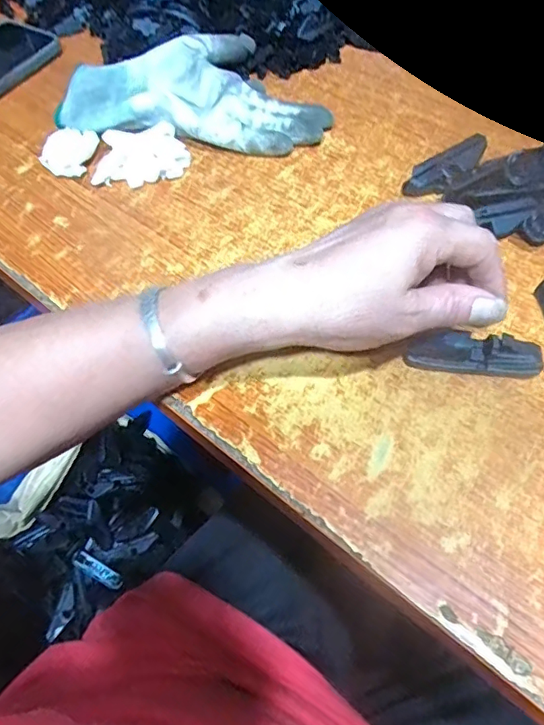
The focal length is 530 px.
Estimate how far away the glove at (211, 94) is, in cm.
43.2
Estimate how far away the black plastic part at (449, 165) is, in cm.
38.0
